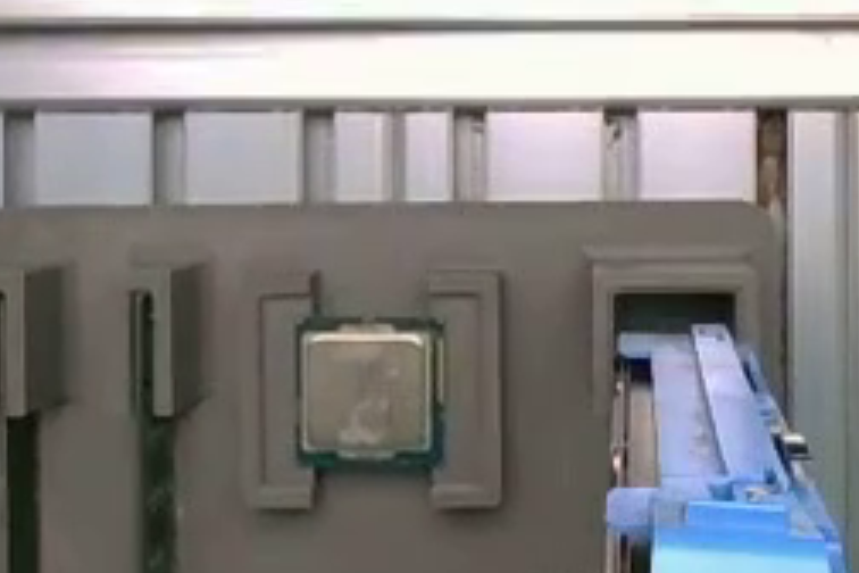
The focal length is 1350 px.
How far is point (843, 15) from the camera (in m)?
0.357
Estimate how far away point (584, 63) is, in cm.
35.7
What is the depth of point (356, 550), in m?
0.346
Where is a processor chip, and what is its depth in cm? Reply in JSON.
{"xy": [373, 387], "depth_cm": 33.5}
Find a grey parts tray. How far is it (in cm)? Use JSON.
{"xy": [213, 567], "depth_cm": 34.6}
